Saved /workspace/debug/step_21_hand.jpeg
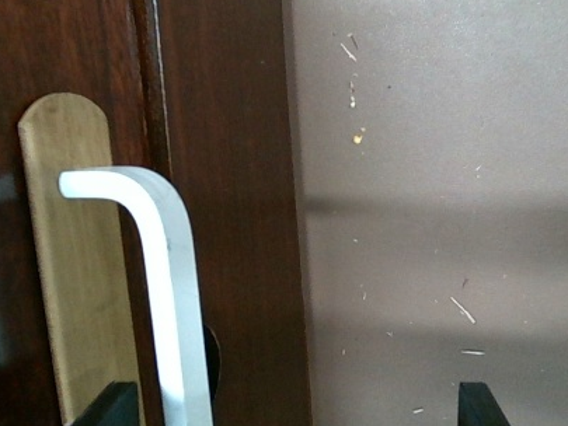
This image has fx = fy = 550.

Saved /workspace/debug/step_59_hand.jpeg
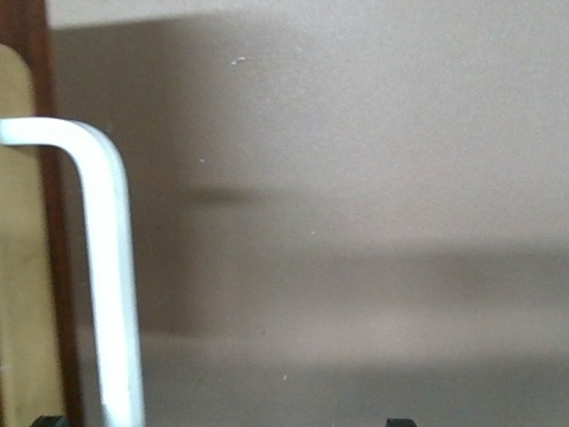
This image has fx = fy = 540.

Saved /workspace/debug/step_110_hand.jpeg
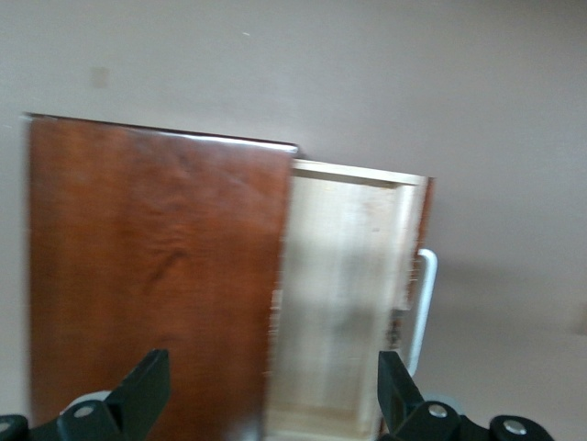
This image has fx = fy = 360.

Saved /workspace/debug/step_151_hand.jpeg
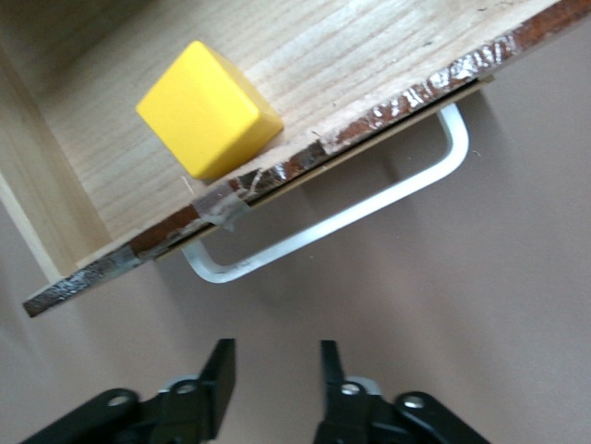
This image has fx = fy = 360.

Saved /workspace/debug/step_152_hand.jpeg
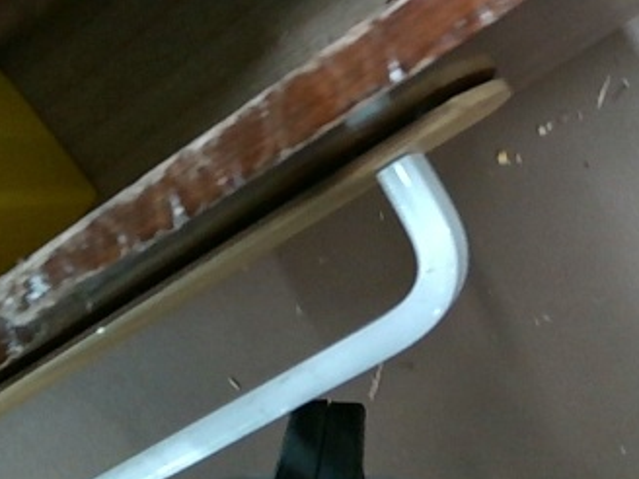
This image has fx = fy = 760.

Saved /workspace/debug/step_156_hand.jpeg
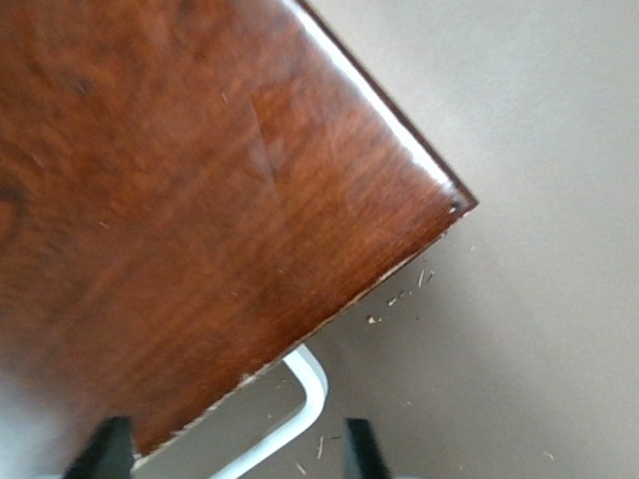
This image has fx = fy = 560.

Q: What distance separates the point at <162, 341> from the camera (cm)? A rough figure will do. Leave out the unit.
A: 18
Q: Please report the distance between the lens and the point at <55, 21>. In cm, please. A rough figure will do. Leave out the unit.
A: 17
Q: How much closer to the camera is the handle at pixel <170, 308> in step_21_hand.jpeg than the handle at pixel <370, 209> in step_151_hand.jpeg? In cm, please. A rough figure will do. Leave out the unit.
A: 4
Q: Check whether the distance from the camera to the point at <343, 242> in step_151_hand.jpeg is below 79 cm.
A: Yes
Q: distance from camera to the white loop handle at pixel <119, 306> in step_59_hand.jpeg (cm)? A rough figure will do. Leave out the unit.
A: 15
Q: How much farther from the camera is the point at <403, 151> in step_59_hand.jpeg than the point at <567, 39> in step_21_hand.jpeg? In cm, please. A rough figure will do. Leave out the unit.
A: 5
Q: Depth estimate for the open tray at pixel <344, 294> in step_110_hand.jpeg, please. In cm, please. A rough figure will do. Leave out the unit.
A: 44
